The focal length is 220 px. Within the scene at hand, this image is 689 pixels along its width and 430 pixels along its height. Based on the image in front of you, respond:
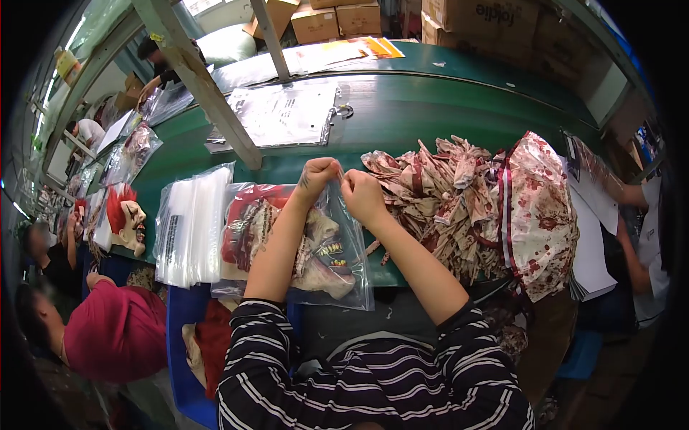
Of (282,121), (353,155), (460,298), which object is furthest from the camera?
(282,121)

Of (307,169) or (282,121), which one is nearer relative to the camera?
(307,169)

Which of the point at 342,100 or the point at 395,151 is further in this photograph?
the point at 342,100

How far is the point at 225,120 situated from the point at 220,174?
0.212 meters

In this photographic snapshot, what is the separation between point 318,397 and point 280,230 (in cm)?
31.6

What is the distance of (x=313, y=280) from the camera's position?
444mm

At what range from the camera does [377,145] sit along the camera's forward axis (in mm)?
585

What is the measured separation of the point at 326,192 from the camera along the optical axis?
1.650ft

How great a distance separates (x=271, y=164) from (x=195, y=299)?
0.572 meters

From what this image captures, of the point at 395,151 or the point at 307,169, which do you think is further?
the point at 395,151

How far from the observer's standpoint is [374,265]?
0.474m

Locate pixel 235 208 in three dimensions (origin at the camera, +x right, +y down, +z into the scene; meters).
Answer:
(-0.231, -0.027, 0.459)

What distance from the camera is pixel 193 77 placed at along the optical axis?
26.8cm

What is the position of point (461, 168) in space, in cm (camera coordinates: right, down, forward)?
(22.9, -9.8, 35.8)

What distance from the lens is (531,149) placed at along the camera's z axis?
385mm

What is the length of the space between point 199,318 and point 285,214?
62.2 centimetres

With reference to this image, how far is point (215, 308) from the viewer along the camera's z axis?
0.716 meters

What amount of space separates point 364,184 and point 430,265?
18.5cm

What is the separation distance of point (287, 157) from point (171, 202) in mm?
410

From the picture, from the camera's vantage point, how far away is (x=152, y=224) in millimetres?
578

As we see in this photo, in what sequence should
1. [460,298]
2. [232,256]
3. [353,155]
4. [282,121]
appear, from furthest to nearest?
[282,121]
[353,155]
[232,256]
[460,298]

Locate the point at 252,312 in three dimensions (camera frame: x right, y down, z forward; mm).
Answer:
(-150, 161, 341)

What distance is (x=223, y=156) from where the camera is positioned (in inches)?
25.33
